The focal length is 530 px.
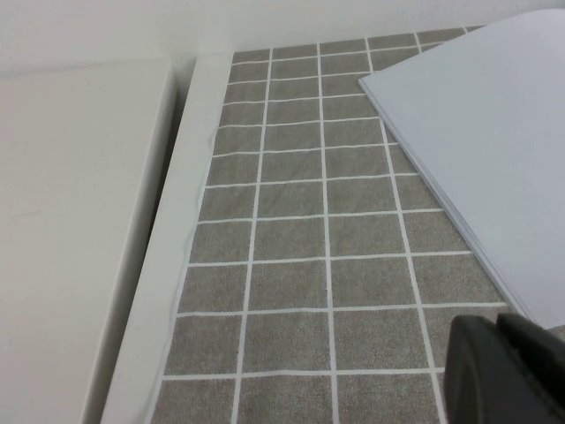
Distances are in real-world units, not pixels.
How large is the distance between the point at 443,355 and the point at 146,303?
0.17 meters

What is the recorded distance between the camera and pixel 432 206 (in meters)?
0.35

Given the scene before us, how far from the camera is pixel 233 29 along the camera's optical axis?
1.718ft

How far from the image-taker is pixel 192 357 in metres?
0.29

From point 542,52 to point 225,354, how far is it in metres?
0.37

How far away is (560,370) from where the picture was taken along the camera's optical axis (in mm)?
86

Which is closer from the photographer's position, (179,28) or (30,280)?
(30,280)

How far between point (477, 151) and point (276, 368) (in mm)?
220

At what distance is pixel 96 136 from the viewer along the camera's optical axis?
459 millimetres

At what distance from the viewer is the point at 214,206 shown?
37.5cm

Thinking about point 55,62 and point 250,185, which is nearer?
point 250,185

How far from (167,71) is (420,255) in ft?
1.09

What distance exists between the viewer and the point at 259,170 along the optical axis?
1.308ft

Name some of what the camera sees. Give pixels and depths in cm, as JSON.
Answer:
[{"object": "white raised ledge", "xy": [80, 221], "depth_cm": 38.1}]

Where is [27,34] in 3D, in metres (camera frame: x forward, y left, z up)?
(0.532, 0.249, 0.183)

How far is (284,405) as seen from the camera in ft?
0.86

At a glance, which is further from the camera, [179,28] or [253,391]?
[179,28]

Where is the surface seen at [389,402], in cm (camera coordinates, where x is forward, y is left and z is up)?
(25.7, -5.3, -8.8)
